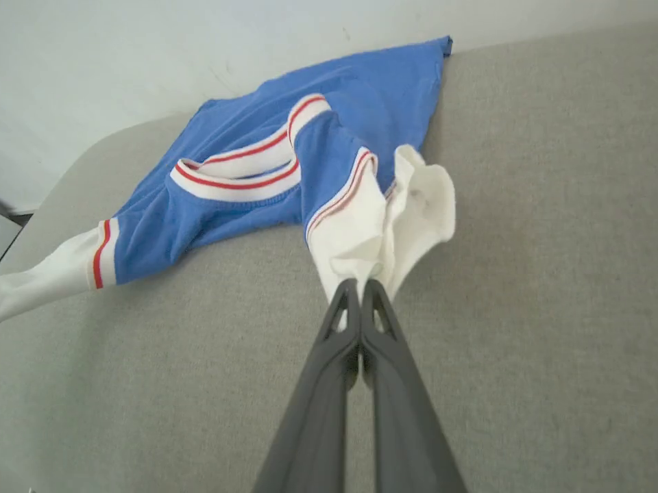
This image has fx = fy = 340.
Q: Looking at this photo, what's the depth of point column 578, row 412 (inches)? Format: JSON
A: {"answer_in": 5.8}
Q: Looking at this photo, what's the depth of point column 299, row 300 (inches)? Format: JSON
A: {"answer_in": 9.5}
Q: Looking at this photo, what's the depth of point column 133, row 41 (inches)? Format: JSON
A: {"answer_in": 23.2}
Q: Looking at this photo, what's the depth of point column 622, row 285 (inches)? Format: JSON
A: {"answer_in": 6.5}
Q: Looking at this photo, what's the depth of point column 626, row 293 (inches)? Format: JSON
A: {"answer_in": 6.3}
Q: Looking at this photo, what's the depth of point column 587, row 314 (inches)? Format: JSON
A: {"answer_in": 6.5}
